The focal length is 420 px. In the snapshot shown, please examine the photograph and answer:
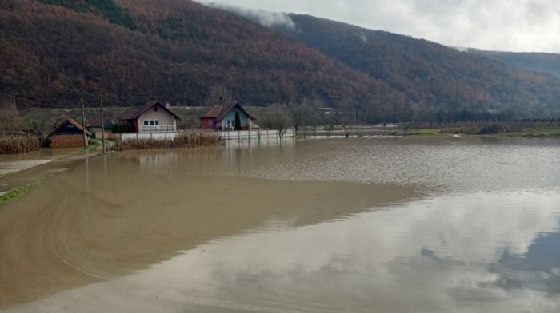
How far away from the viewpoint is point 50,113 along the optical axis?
232 feet

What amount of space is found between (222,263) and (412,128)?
76204 mm

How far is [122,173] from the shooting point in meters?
20.9

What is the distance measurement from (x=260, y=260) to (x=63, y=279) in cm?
330

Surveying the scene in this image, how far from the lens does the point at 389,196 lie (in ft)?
46.3

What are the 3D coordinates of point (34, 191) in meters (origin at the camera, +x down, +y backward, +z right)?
(1.24, -15.02, -8.76)

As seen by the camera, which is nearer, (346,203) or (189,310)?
(189,310)

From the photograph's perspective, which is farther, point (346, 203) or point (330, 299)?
point (346, 203)

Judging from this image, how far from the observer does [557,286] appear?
21.7 feet

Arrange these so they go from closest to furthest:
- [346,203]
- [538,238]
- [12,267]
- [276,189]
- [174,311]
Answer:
[174,311] → [12,267] → [538,238] → [346,203] → [276,189]

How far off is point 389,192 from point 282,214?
503 centimetres

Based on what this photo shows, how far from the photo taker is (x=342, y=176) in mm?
18750

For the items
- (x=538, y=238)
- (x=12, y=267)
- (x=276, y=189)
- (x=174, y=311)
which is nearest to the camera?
(x=174, y=311)

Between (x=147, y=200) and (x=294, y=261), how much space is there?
7.43 meters

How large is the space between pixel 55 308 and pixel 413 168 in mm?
18621

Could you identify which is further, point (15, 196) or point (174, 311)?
point (15, 196)

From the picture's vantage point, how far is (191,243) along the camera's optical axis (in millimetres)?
8875

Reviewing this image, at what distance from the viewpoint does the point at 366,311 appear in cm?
577

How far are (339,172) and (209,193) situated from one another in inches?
301

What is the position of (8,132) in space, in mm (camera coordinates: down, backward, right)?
(-2507, -44781, -28849)

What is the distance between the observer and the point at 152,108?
5116 cm

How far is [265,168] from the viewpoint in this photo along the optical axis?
73.9ft

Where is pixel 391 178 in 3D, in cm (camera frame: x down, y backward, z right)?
(95, -1814, 480)
